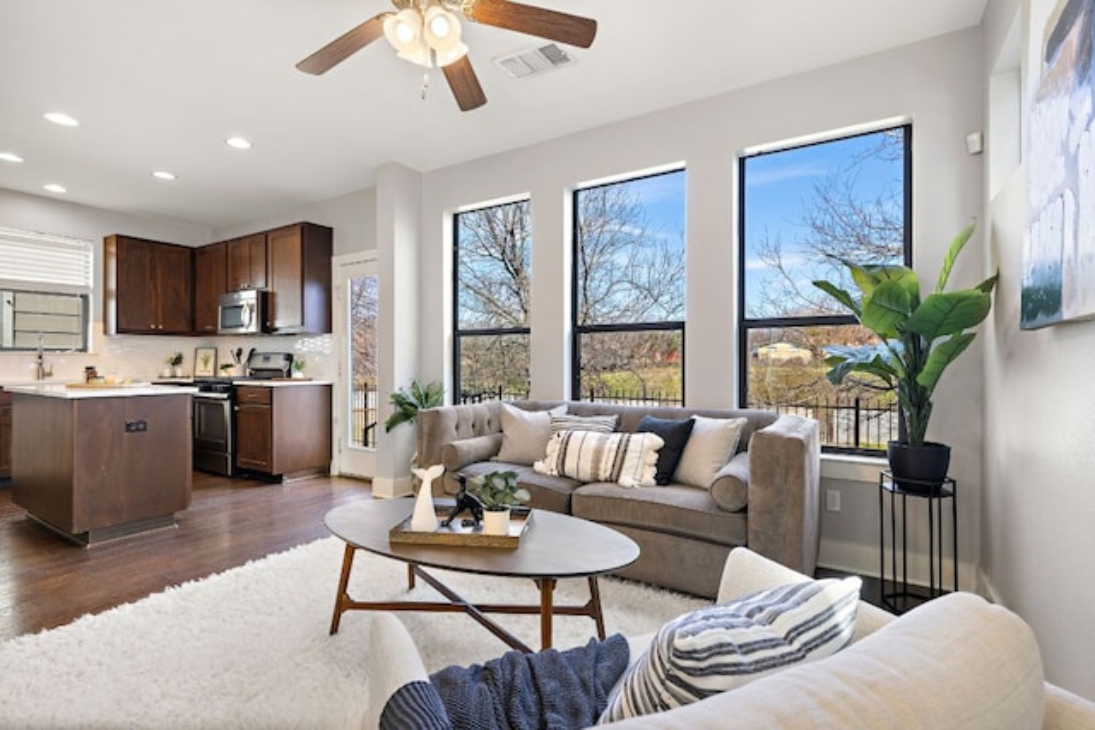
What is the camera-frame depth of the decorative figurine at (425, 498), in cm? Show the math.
Edge pixels: (428, 466), (426, 532)
Actual span parallel to the image plane ≈ 25.3 cm
Apparent span = √((428 − 426)² + (532 − 466)²) = 66 px
Focal length ≈ 550 px
Distance = focal length × actual span / apparent span = 550 × 25.3 / 66 = 210.8 cm
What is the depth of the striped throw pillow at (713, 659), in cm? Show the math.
Edge pixels: (614, 685), (860, 600)
Actual span parallel to the image plane ≈ 36.6 cm
Apparent span = √((860 − 614)² + (685 − 600)²) = 260 px
Distance = focal length × actual span / apparent span = 550 × 36.6 / 260 = 77.4 cm
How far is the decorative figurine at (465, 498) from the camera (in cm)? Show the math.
Edge pixels: (464, 476), (443, 526)
Actual span parallel to the image plane ≈ 21.5 cm
Apparent span = √((464 − 443)² + (526 − 476)²) = 54 px
Distance = focal length × actual span / apparent span = 550 × 21.5 / 54 = 219.0 cm
